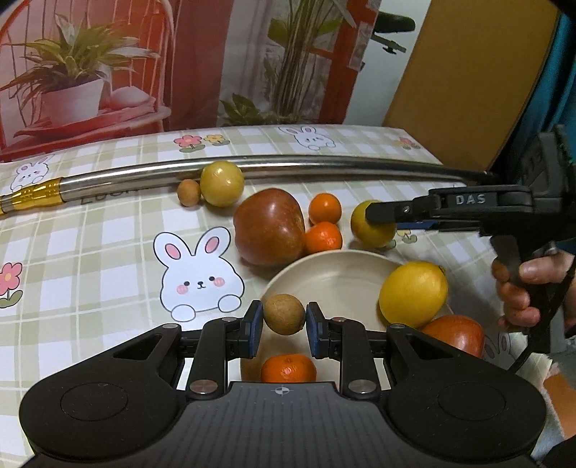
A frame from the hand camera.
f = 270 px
The glossy yellow lemon at (413,293): less than 20 in from camera? (Y/N)
Y
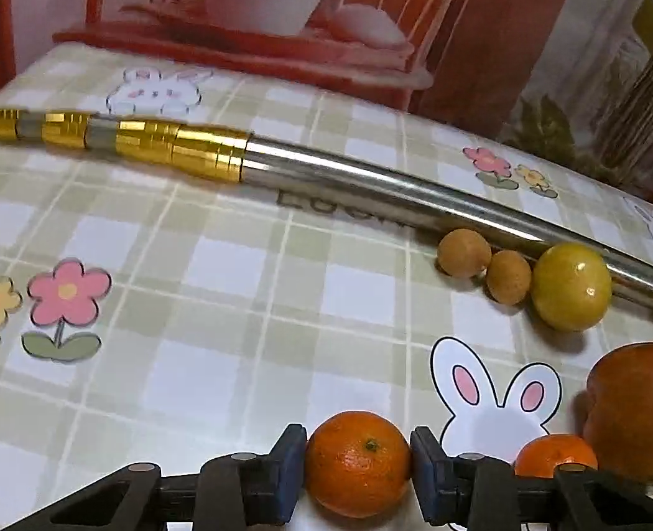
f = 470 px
The spot at (138,456): less than 3 in from camera? (Y/N)
N
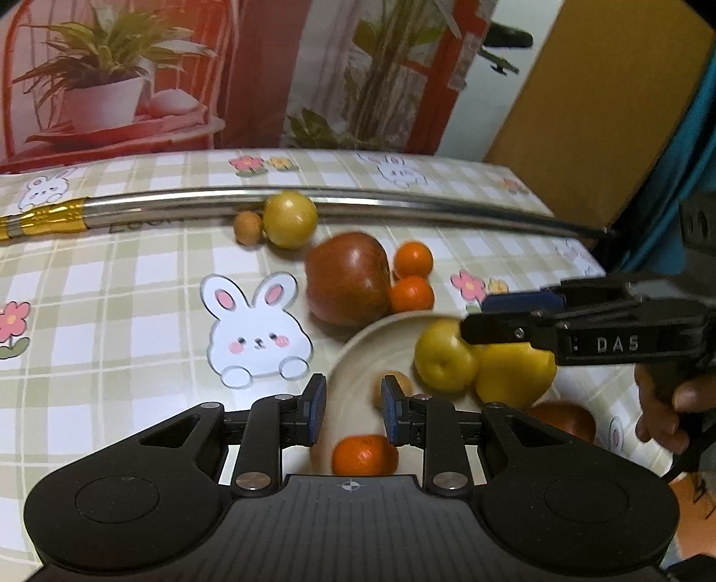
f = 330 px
The yellow round fruit at (443,357): less than 3 in from camera? (Y/N)
N
